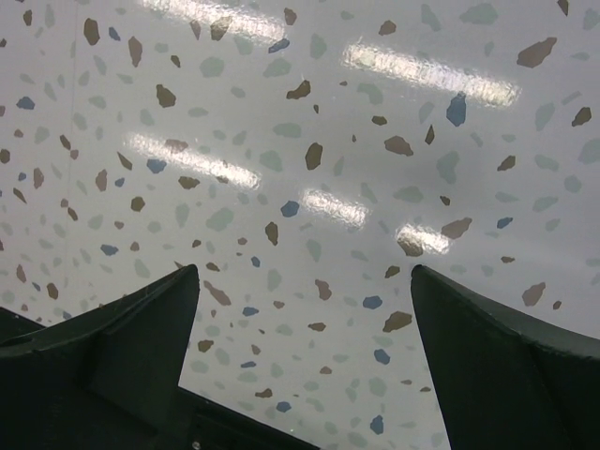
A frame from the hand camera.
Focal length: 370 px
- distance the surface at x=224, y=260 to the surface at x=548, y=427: 0.28 m
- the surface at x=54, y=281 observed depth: 0.38 m
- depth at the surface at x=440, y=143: 0.25 m
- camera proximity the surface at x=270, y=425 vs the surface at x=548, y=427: the surface at x=548, y=427
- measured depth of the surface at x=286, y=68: 0.26 m
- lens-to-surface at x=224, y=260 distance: 0.32 m
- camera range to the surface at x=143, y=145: 0.31 m
